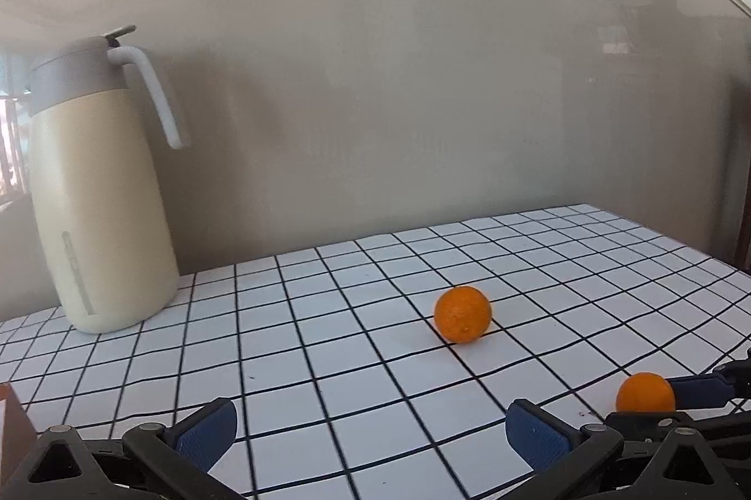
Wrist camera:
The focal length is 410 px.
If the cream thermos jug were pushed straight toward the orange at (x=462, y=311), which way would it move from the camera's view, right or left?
Right.
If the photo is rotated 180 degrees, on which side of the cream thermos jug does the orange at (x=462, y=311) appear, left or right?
Left.
